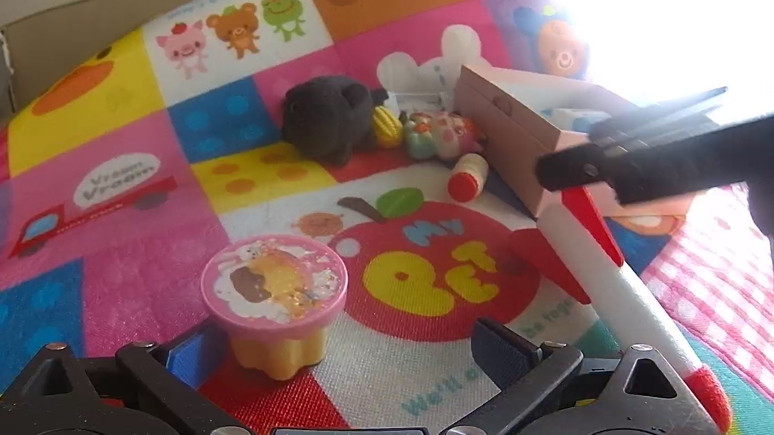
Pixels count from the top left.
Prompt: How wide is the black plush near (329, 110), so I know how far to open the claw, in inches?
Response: The black plush near (329, 110) is approximately 3.0 inches in width.

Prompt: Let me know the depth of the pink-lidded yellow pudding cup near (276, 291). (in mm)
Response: From the lens, the pink-lidded yellow pudding cup near (276, 291) is about 142 millimetres away.

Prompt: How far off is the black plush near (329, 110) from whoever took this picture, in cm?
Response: Along the camera's viewing axis, the black plush near (329, 110) is 30.2 centimetres out.

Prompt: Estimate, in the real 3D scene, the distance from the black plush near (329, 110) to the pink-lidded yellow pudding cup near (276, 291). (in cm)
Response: The straight-line distance between the black plush near (329, 110) and the pink-lidded yellow pudding cup near (276, 291) is 19.5 centimetres.

